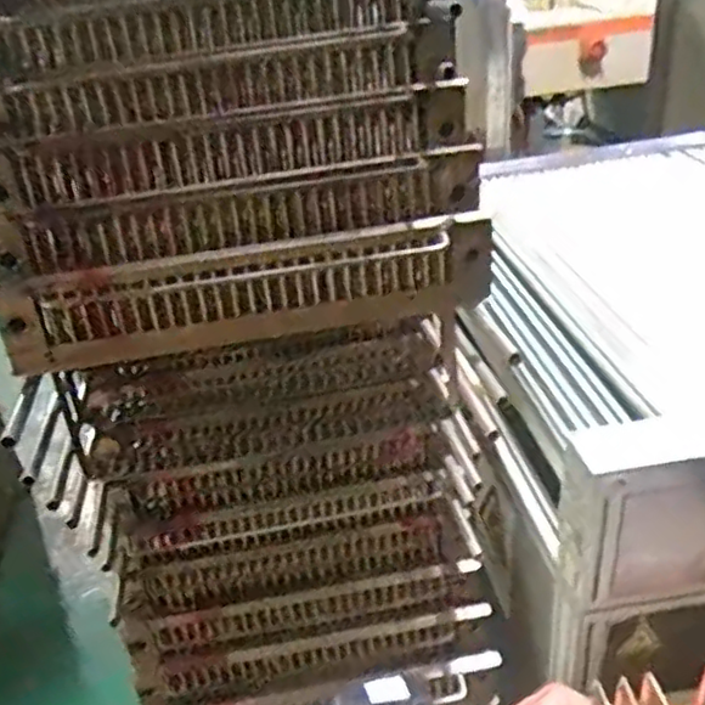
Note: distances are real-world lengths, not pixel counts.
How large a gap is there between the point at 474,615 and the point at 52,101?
707 mm

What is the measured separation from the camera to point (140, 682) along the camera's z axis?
0.853m

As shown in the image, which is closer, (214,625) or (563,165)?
(214,625)

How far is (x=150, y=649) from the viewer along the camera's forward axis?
2.786 feet

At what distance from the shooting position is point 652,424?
0.741 m

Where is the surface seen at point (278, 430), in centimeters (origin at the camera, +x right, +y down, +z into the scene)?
(-8.4, 8.9, 87.1)

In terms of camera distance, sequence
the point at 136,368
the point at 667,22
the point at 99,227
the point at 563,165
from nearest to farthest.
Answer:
the point at 99,227
the point at 136,368
the point at 563,165
the point at 667,22

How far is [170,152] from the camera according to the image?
2.190ft

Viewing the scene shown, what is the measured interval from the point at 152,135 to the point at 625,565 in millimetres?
593

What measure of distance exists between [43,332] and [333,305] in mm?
247

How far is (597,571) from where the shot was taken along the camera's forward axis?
755 millimetres

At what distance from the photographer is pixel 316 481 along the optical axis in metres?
0.894

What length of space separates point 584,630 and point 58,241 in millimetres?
641

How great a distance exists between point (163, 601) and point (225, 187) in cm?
50.6

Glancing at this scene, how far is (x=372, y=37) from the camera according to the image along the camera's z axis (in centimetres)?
65.7

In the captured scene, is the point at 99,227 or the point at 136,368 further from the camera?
the point at 136,368

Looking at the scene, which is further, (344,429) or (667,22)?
(667,22)

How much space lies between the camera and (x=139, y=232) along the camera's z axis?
0.646 metres

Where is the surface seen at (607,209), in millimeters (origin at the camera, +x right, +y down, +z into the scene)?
(475, -267, 1456)

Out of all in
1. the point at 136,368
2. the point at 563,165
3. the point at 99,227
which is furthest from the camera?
the point at 563,165

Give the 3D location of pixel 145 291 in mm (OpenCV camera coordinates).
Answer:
(-166, -49, 610)

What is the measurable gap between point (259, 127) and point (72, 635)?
1751 mm

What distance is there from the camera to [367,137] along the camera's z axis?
67.9 cm
